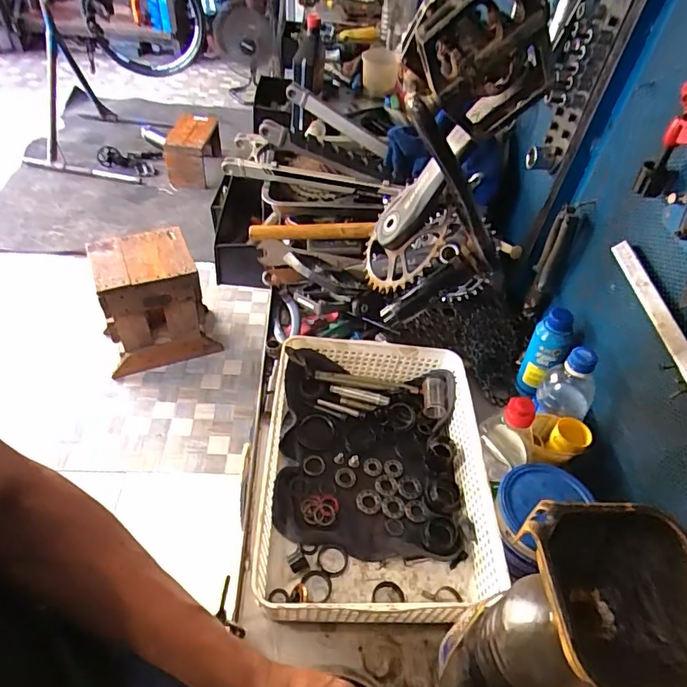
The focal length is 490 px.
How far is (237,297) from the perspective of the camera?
205.6cm

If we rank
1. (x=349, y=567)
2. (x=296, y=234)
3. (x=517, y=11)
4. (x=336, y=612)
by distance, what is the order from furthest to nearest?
(x=296, y=234) > (x=349, y=567) > (x=336, y=612) > (x=517, y=11)

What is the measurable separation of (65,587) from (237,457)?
3.993 ft

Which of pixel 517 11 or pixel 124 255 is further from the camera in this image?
pixel 124 255

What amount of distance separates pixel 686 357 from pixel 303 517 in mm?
421

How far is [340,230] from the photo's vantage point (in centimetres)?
87.4

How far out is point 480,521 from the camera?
1.794ft

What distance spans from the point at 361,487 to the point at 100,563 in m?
0.309

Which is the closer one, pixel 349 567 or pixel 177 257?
pixel 349 567

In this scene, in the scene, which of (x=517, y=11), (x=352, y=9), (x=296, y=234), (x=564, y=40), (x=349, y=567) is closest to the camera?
(x=517, y=11)

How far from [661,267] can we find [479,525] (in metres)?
0.329

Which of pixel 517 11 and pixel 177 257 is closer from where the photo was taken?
pixel 517 11

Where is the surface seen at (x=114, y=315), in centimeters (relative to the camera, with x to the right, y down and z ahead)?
(-71.2, -8.8, 152.3)

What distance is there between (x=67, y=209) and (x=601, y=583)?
100.18 inches

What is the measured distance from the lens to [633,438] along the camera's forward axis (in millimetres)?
536

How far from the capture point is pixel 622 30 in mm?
562

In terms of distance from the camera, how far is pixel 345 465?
0.621m

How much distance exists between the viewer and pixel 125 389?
1695 mm

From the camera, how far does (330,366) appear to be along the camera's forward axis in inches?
26.76

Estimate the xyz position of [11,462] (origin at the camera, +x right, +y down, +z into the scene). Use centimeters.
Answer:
(-24.6, 8.9, 36.3)

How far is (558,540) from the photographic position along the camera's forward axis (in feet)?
0.967

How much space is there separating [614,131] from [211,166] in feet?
7.800

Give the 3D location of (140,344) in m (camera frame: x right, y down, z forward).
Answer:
(-0.698, 0.003, 1.686)
